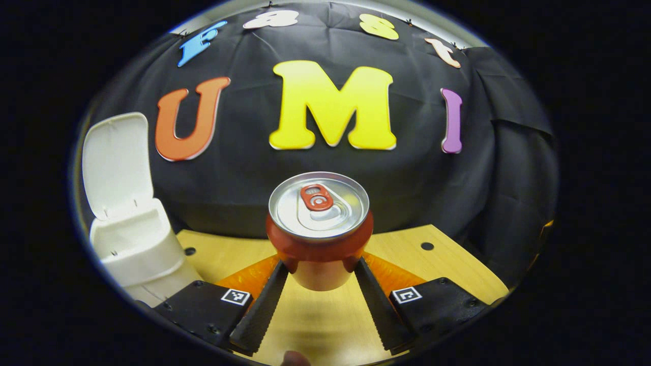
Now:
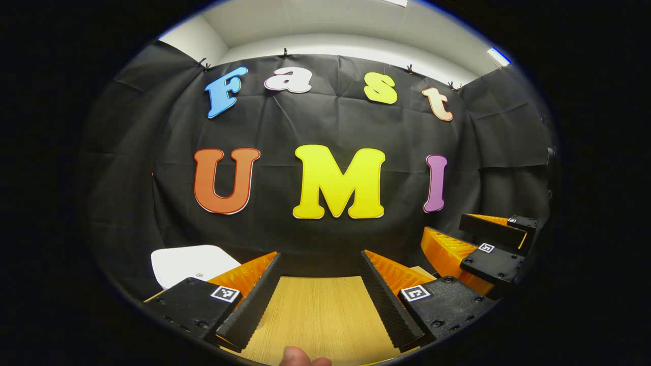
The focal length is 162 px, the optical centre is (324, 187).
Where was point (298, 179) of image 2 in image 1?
[277, 98]
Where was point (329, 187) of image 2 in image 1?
[320, 106]
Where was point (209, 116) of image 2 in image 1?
[179, 64]
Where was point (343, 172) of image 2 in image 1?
[338, 88]
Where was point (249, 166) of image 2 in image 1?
[216, 95]
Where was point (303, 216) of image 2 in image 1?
[285, 146]
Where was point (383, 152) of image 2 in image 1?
[389, 74]
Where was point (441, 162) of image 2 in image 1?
[456, 99]
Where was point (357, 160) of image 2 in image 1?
[357, 76]
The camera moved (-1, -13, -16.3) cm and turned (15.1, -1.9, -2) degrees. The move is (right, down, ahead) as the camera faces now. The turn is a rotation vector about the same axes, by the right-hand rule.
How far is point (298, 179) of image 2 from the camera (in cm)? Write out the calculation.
Match in image 1: (277, 98)
Lens distortion: too large to triangulate
Depth by eye ≈ 57.9 cm
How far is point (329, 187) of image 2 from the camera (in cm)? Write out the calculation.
Match in image 1: (320, 106)
Lens distortion: too large to triangulate
Depth by eye ≈ 58.8 cm
